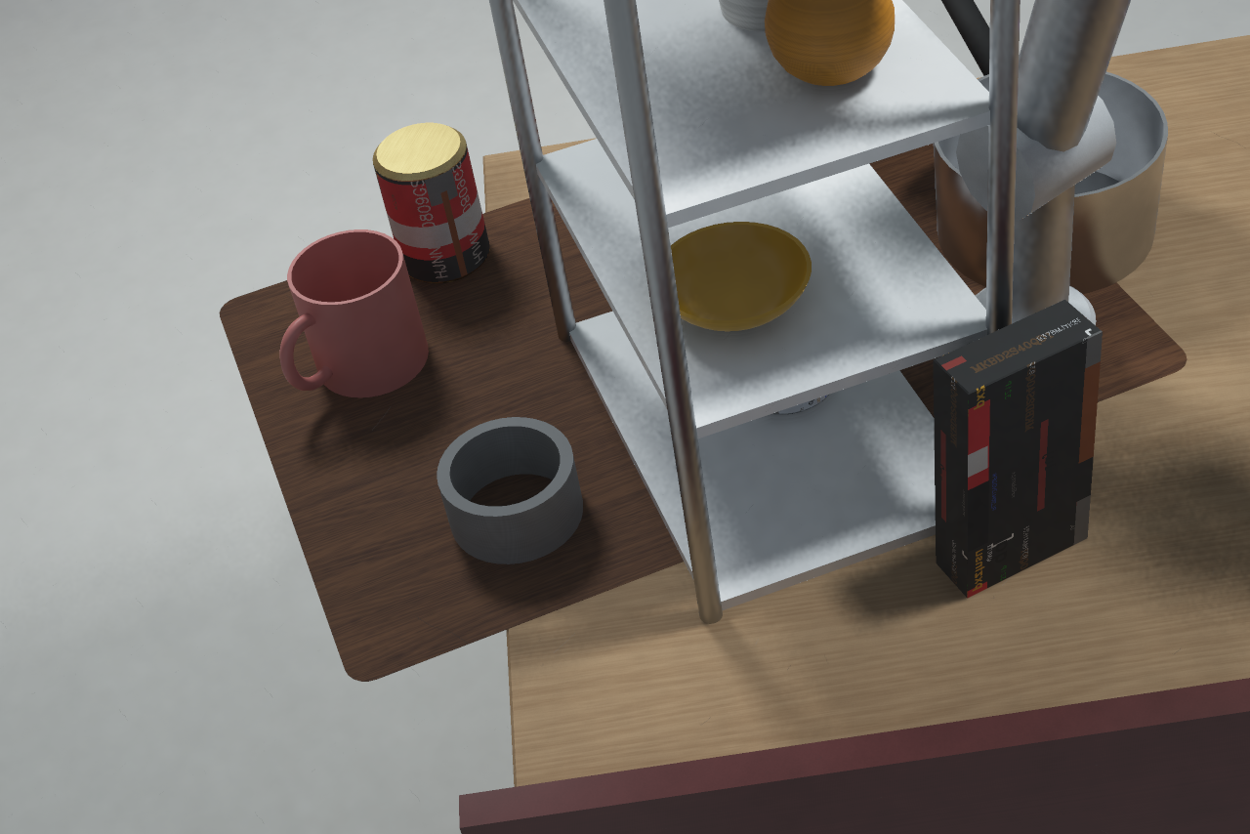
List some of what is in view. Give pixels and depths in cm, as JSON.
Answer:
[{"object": "mug", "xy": [359, 329], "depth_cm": 131.8}, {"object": "can", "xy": [432, 201], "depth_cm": 139.1}]

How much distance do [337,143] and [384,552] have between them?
61.93 inches

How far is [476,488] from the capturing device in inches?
50.16

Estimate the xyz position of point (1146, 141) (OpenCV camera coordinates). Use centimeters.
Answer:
(39.7, -21.0, 137.1)

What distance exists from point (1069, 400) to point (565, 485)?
33.7cm

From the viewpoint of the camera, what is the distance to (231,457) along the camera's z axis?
224.3 cm

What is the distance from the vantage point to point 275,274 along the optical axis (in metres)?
2.499

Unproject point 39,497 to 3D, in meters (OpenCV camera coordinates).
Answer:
(-0.726, 0.100, 2.236)

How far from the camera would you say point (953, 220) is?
4.435 feet

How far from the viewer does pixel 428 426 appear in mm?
1333

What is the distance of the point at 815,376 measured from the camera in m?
1.074

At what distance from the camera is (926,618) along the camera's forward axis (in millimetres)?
1145

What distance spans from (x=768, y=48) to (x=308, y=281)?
1.528 ft

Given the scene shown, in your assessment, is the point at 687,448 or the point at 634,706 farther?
the point at 634,706

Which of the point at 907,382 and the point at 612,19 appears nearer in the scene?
the point at 612,19

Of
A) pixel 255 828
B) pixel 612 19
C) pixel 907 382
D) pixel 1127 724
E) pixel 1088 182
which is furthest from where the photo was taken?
pixel 255 828

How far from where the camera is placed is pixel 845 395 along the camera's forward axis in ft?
4.221

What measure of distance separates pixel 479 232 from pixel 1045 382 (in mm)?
544
